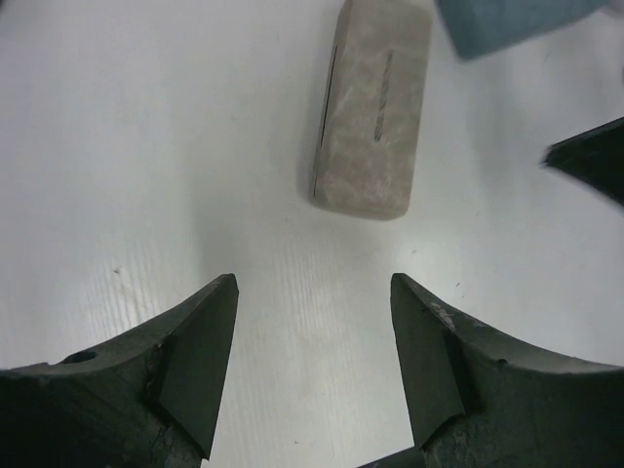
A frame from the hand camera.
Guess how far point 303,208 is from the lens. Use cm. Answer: I'd say 27.7cm.
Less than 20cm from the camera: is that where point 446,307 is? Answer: yep
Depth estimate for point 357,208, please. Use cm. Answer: Somewhere near 25.7cm.
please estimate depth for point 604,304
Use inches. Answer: It's 14.3in away.
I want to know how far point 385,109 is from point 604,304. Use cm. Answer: About 29.5cm apart.
